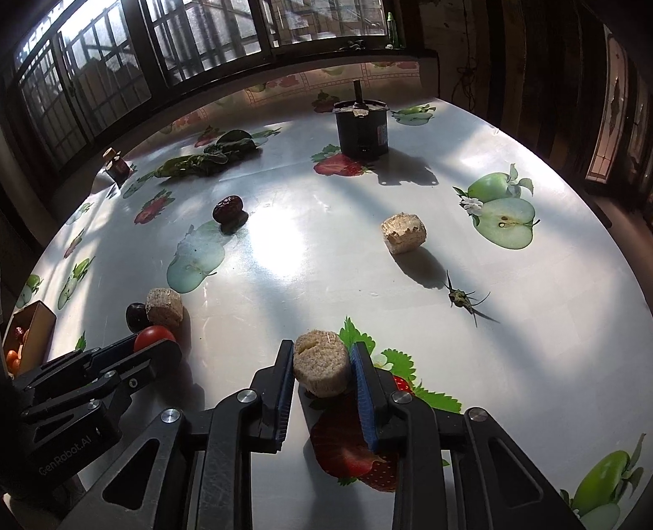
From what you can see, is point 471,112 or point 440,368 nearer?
point 440,368

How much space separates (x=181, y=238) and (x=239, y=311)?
127mm

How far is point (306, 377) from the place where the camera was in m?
0.099

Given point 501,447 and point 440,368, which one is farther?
point 440,368

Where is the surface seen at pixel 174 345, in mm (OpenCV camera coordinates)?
(-89, 46, 124)

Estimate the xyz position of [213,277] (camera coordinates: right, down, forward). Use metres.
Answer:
(-0.087, 0.009, 0.185)

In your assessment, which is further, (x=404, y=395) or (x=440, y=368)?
(x=440, y=368)

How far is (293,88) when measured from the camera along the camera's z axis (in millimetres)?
443

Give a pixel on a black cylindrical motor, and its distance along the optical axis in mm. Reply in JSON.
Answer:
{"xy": [361, 128], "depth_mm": 246}

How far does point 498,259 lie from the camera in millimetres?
153

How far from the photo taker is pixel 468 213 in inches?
7.45

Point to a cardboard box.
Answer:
[33, 331]

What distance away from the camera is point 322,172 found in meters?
0.263

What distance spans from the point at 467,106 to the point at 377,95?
0.948 meters

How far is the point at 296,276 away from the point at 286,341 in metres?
0.065

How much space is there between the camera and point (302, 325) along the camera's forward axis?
5.78 inches

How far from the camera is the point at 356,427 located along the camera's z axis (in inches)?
4.06

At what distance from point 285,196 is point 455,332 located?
0.193m

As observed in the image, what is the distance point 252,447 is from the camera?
0.204 feet
